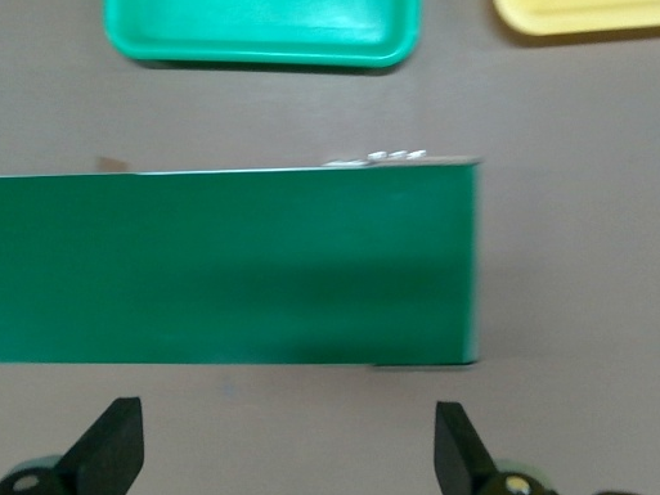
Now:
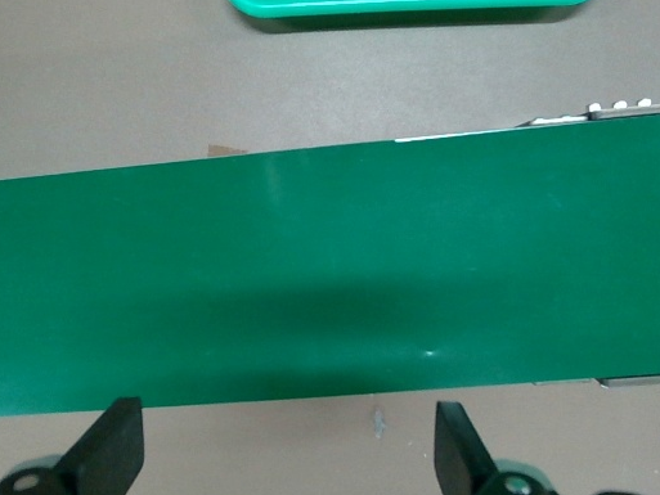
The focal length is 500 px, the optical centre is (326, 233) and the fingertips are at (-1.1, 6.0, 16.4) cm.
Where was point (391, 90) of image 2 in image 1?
[245, 121]
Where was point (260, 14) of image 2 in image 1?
[139, 56]
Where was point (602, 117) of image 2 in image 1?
[378, 164]
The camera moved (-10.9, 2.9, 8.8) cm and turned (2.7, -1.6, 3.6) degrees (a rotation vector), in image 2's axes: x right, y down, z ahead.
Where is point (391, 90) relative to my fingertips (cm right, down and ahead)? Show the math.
Same point in image 1: (245, 121)
Lens distortion: small
Corrected for the turn = (245, 121) rotated by (-2.7, 1.6, -3.6) degrees = (254, 151)
Disparity in x = 254 − 391 = -137 px
Pixels from centre = 254 − 326 = -72 px
Depth = (focal length × move right − pixels from centre × move ahead) / disparity = (500 × (-10.9) − (-72) × 8.8) / (-137) = (-5450 − (-633.6)) / (-137) = -4816.4 / (-137) = 35.2 cm
Right of the camera = (x − centre x) × depth / focal length = (391 − 326) × 35.2 / 500 = 4.6 cm
Down from the camera = (y − centre y) × depth / focal length = (90 − 233) × 35.2 / 500 = -10.1 cm
Offset = (right, down, depth) − fingertips = (4.6, -10.1, 35.2) − (-1.1, 6.0, 16.4) = (5.7, -16.1, 18.8) cm
Is that point where the fingertips would close? no
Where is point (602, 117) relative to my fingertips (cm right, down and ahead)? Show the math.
Same point in image 1: (378, 164)
Lens distortion: small
Corrected for the turn = (378, 164) rotated by (-2.7, 1.6, -3.6) degrees = (388, 184)
Disparity in x = 388 − 602 = -214 px
Pixels from centre = 388 − 326 = 62 px
Depth = (focal length × move right − pixels from centre × move ahead) / disparity = (500 × (-10.9) − 62 × 8.8) / (-214) = (-5450 − 545.6) / (-214) = -5995.6 / (-214) = 28.0 cm
Right of the camera ≈ 15.7 cm
Down from the camera ≈ -6.6 cm
Offset = (right, down, depth) − fingertips = (15.7, -6.6, 28.0) − (-1.1, 6.0, 16.4) = (16.8, -12.6, 11.6) cm
Is that point where the fingertips would close? no
